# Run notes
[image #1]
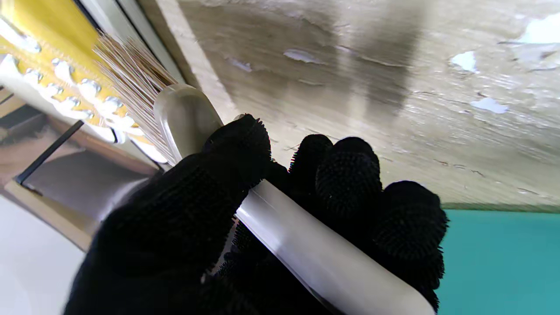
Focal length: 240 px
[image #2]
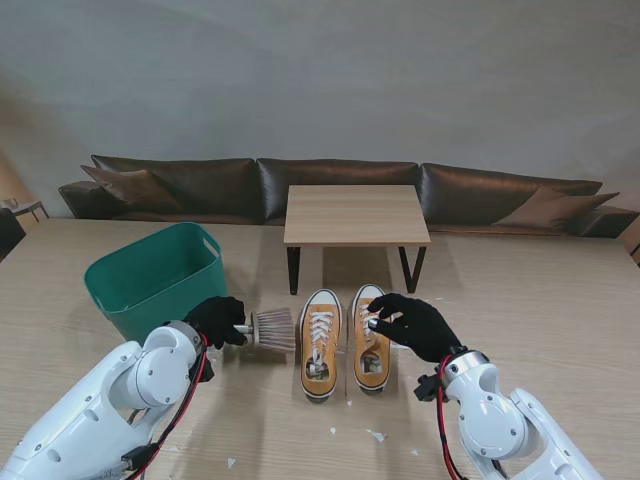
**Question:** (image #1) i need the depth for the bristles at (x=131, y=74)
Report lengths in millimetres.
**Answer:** 122 mm.

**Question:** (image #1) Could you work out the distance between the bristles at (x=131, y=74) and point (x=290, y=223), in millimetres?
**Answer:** 111 mm.

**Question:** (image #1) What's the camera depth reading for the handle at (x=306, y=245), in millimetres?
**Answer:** 79 mm.

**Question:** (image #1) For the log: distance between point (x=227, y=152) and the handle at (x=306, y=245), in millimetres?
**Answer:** 40 mm.

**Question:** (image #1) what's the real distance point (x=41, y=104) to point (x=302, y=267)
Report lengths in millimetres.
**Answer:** 850 mm.

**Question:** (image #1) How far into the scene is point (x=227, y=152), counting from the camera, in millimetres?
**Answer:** 77 mm.

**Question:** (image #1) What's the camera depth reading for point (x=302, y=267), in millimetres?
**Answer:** 78 mm.

